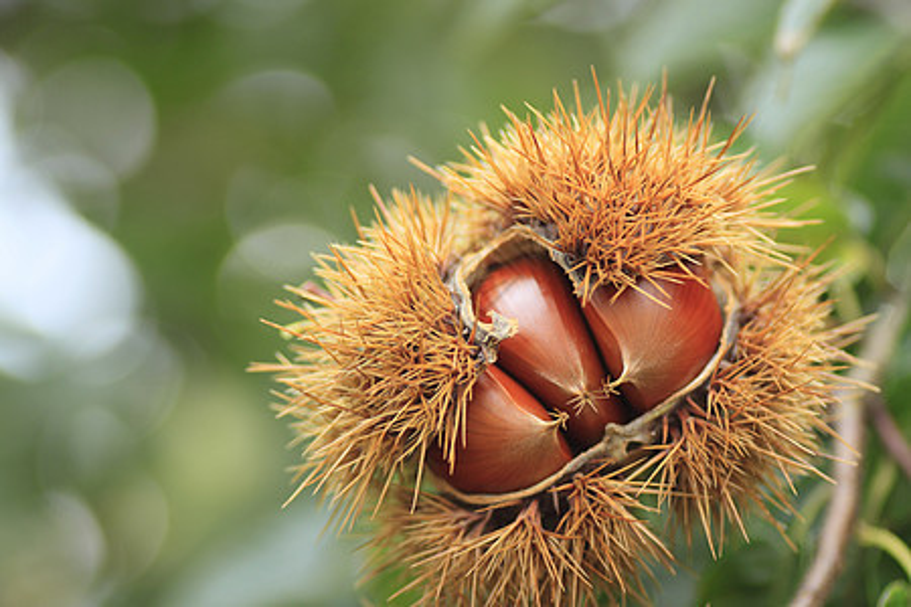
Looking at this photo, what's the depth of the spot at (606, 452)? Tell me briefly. It's 17.5 cm away.
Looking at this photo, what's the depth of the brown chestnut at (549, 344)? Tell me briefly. It's 17.4 cm away.
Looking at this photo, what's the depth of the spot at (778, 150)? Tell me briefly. It's 22.9 cm away.
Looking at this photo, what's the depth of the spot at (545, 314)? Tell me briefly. It's 17.6 cm away.
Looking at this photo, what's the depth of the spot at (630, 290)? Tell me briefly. It's 17.6 cm away.
